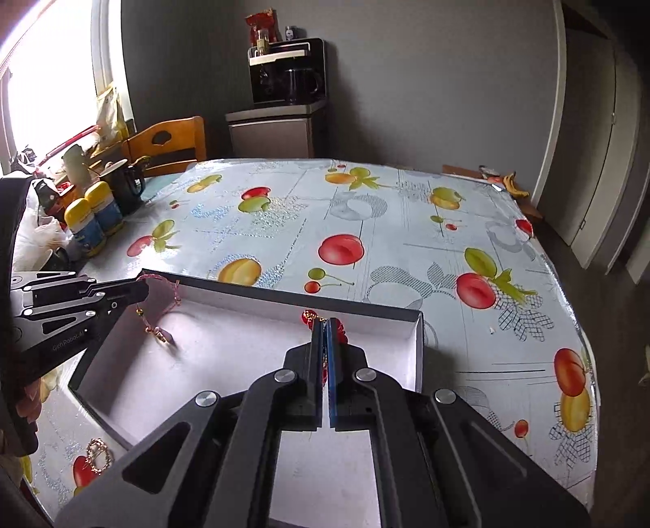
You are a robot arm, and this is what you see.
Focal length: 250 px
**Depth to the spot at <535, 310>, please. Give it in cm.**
About 20.8 centimeters.

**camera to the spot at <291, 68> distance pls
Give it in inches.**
About 36.0 inches.

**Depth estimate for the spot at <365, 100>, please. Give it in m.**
About 1.044 meters.

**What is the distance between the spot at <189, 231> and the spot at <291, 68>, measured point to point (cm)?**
About 105.9 centimeters.

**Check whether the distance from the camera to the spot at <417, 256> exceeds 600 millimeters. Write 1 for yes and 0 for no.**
0

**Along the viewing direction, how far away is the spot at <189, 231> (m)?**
About 0.352 meters.

